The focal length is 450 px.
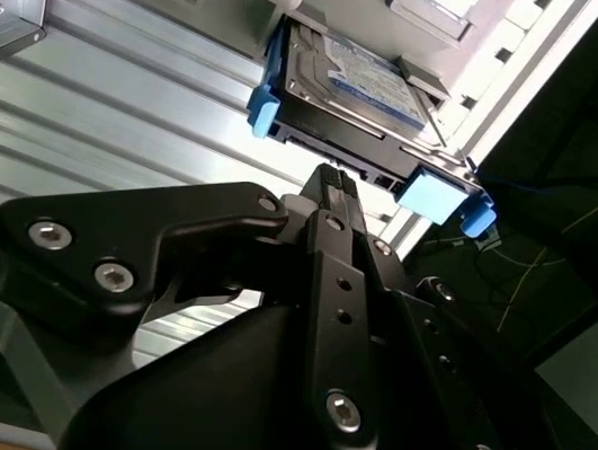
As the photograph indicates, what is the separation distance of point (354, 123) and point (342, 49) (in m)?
0.105

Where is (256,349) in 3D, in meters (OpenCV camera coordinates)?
(-0.007, 0.022, 0.078)

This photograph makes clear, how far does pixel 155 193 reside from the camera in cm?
9.6

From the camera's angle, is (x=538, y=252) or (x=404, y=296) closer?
(x=404, y=296)

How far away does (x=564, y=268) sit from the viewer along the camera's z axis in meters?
1.482

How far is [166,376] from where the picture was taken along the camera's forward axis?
6.5 centimetres

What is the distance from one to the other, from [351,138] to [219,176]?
0.210m

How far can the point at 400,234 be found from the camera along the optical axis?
41.1 centimetres

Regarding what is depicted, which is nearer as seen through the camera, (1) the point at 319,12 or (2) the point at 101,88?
(1) the point at 319,12

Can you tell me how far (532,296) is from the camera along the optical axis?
1.561m

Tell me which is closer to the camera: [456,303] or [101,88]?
[456,303]

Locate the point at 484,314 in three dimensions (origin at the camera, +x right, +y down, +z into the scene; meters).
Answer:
(0.676, 0.324, 1.608)

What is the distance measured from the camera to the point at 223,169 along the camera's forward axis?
1.223 ft

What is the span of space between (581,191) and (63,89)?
1417 mm

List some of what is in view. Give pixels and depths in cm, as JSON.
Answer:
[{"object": "disk", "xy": [355, 75], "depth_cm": 23.6}]

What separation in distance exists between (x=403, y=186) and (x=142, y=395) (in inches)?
6.34

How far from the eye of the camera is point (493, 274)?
1.509 m

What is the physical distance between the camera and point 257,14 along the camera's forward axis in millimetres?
297
